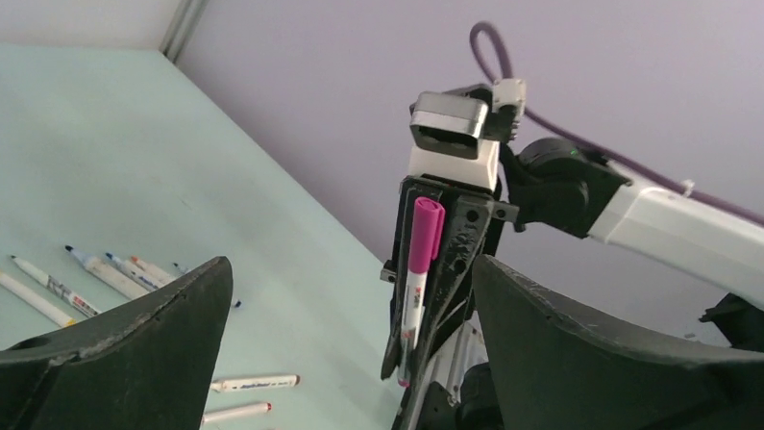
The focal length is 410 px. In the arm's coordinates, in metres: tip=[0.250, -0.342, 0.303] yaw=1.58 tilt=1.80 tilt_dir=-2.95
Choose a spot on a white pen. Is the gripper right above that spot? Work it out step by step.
White pen: pixel (49, 282)
Where the gripper would land: below the picture
Error right in the picture ≈ -0.130 m
Error up in the picture ≈ 0.153 m
Picture right, in the arm's axes = (cos(yaw), sin(yaw)) = (cos(1.58), sin(1.58)) = (-0.009, 1.000)
Picture up, in the arm's axes = (-sin(yaw), cos(yaw)) = (-1.000, -0.009)
Move = error right * picture right + error up * picture up = -0.130 * (-0.009, 1.000) + 0.153 * (-1.000, -0.009) = (-0.152, -0.131) m
Goal = tip + move = (0.250, -0.342) + (-0.152, -0.131) = (0.098, -0.473) m
Distance to move = sqrt((-0.152)^2 + (-0.131)^2) = 0.201 m
Lined up (within 0.02 m)? 0.201 >= 0.02, so no
